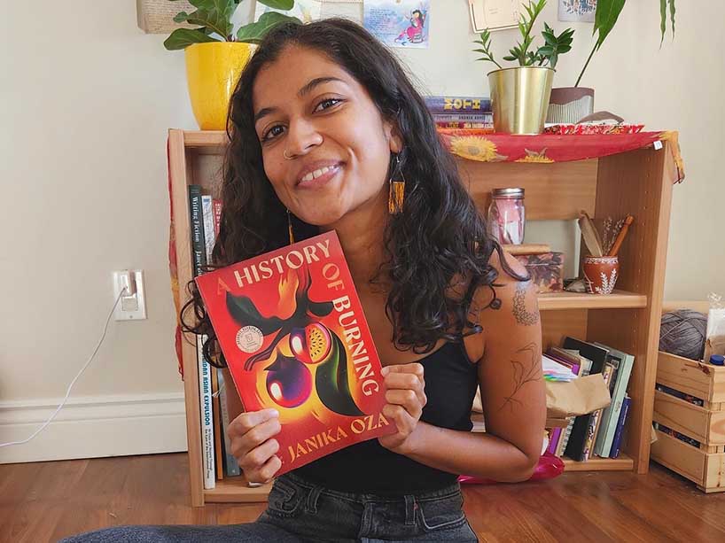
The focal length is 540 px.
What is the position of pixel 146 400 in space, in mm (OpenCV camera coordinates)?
(-650, 390, 1611)

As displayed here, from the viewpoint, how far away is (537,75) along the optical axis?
4.40ft

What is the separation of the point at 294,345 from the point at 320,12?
1199mm

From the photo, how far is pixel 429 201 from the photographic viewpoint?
0.82 meters

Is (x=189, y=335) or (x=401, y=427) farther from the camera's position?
(x=189, y=335)

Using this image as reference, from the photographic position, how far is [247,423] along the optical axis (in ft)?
2.03

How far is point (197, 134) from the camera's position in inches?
48.6

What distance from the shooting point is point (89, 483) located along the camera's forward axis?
1452 millimetres

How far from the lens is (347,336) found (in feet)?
2.16

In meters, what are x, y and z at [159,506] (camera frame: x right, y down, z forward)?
(-0.50, 0.59, 1.33)

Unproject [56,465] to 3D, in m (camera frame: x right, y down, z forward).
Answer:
(-0.89, 0.56, 1.55)

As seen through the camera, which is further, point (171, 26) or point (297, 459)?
point (171, 26)

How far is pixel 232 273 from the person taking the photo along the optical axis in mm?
649

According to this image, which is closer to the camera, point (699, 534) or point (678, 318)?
point (699, 534)

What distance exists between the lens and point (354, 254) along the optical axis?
2.73 ft

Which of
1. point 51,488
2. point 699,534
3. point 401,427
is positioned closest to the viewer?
point 401,427

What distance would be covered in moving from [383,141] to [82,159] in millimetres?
1111

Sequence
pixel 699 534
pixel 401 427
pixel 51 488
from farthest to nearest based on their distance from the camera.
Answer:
pixel 51 488
pixel 699 534
pixel 401 427

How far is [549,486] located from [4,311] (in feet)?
5.24

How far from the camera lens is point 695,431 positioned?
1.40 m

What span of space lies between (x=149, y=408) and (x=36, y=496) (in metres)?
0.35

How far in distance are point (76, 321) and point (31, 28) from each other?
2.67 ft

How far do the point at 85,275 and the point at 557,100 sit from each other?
1.43m
